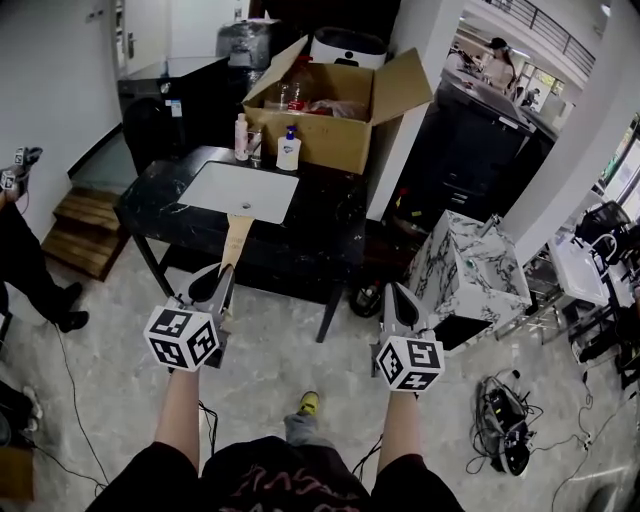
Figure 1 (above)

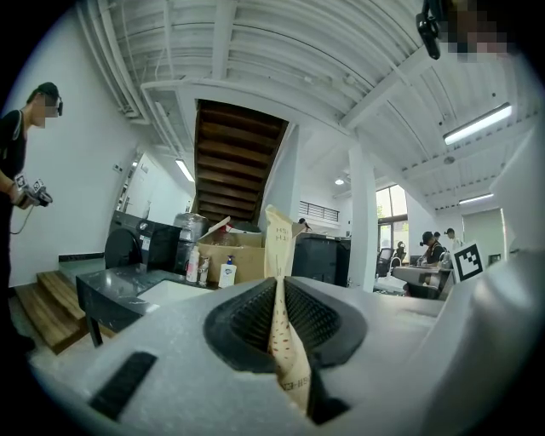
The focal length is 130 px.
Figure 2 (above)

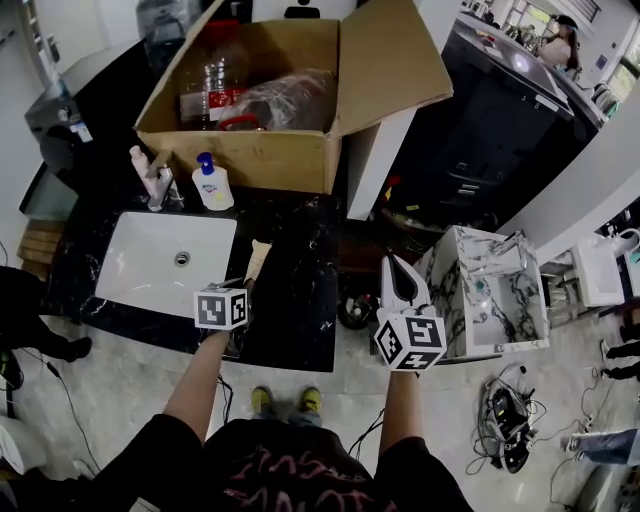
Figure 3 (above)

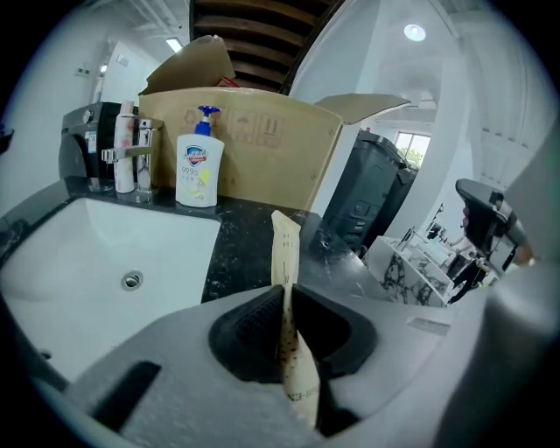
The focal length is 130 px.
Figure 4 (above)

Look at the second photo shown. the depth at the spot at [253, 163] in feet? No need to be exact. 7 feet.
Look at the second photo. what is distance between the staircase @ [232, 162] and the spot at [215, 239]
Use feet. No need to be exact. 5 feet.
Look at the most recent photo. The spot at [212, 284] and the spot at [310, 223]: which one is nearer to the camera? The spot at [212, 284].
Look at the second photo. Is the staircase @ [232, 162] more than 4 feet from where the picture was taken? Yes.
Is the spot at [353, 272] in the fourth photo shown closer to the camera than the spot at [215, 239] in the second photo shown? Yes.
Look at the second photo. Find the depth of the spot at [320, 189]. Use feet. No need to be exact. 22 feet.
